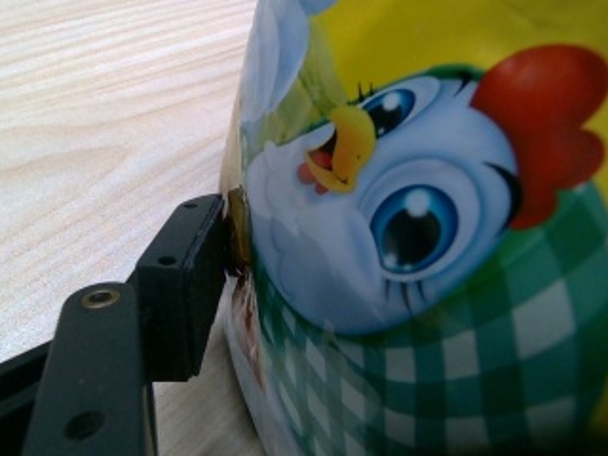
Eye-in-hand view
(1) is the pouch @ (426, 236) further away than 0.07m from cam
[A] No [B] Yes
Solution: A
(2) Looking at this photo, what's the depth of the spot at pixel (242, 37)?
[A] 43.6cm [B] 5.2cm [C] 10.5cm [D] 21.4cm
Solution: D
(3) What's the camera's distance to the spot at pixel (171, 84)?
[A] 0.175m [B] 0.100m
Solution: A
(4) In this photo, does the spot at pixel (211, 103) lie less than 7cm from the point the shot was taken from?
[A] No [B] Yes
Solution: A
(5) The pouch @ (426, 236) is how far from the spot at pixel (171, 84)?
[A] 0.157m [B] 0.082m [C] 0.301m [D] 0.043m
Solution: A
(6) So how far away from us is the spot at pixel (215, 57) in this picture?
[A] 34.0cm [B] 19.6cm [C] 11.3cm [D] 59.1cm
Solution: B
